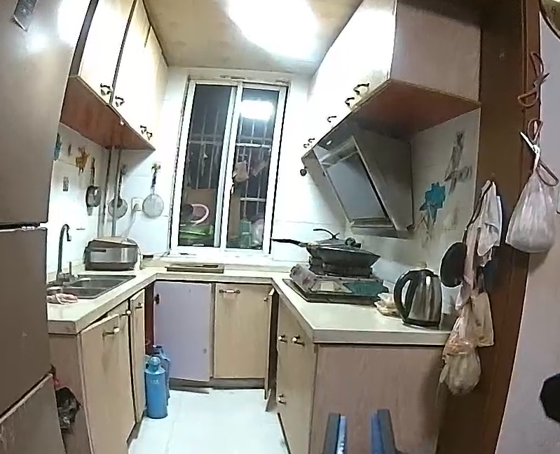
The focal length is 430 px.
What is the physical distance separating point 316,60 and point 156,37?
111.5cm

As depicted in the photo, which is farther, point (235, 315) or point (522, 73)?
point (235, 315)

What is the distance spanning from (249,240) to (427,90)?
7.042ft

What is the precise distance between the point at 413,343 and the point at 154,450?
4.562 feet

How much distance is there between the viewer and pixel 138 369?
2.13m

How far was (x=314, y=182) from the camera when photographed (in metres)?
3.26

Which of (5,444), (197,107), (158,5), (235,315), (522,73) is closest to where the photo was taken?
(5,444)

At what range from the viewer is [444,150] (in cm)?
175.1

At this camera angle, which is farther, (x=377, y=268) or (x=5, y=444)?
(x=377, y=268)

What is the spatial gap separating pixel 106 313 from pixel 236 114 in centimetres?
211.1

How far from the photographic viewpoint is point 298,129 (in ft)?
10.94

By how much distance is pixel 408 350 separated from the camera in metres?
1.39

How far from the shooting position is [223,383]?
9.140 ft

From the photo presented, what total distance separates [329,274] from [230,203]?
1505mm

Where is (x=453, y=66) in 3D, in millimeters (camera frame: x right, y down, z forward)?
(598, -621, 1424)

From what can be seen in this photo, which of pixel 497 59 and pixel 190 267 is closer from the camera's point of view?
pixel 497 59

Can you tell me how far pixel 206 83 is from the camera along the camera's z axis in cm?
327.5

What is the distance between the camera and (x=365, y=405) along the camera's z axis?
54.28 inches

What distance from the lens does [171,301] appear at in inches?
107.08

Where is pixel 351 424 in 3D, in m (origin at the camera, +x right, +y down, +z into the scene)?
(0.240, 0.687, 1.377)

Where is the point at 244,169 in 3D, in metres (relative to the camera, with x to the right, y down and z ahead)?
(-0.280, -0.455, 3.370)

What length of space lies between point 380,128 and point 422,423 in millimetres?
1395

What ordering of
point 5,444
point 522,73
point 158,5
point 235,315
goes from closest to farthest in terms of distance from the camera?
point 5,444, point 522,73, point 158,5, point 235,315
